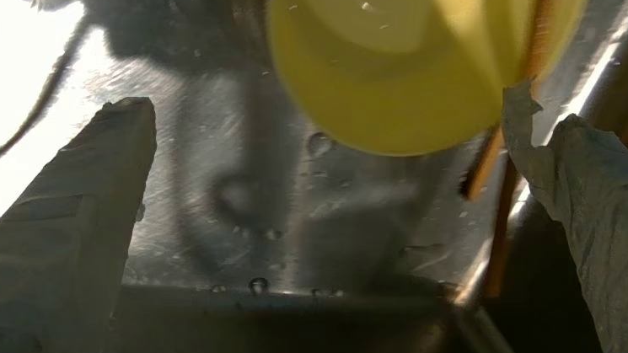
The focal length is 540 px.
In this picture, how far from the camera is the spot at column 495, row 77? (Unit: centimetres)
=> around 25.1 centimetres
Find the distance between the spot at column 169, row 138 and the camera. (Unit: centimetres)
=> around 24.2 centimetres
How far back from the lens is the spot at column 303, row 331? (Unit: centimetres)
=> around 29.1 centimetres
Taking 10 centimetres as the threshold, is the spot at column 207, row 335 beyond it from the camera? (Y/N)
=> Y
